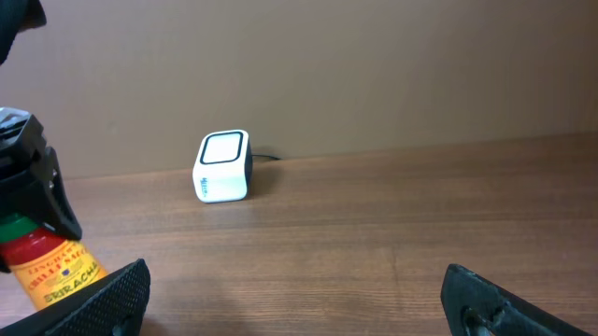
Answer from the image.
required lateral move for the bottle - left
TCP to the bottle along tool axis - 106 mm
